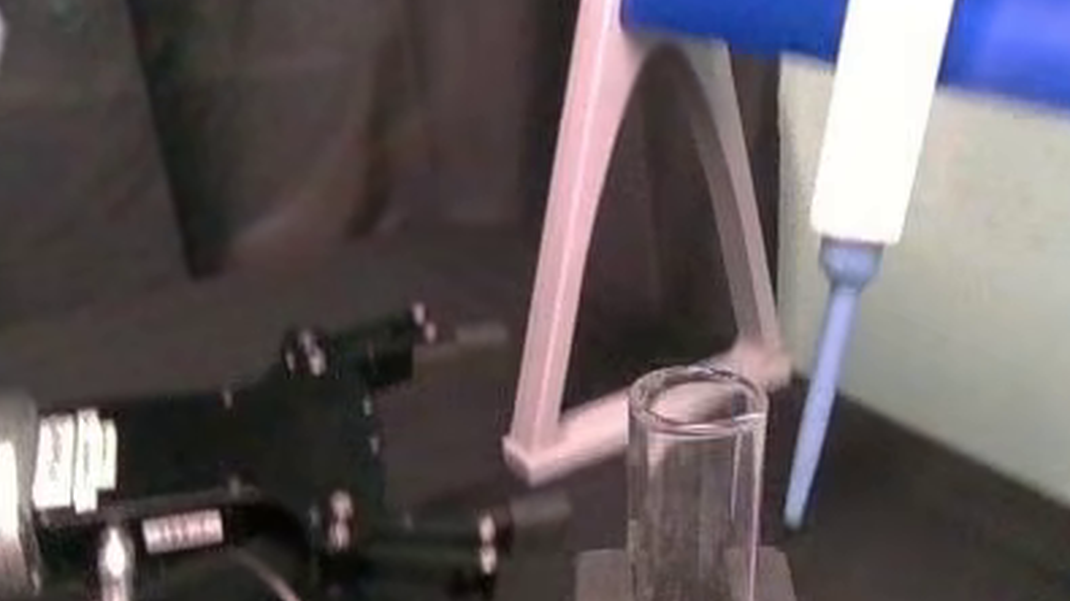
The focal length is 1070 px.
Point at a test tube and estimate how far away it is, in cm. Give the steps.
Location: (694, 466)
Edge pixels: (632, 582), (754, 582)
Size in pixels = 754 - 632 = 122 px
Physical size ≈ 1.6 cm
Distance from the camera = focal length * physical size / size in pixels = 1070 * 1.6 / 122 = 14.0 cm
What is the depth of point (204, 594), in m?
0.428
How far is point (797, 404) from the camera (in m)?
0.567
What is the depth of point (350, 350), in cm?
35.7
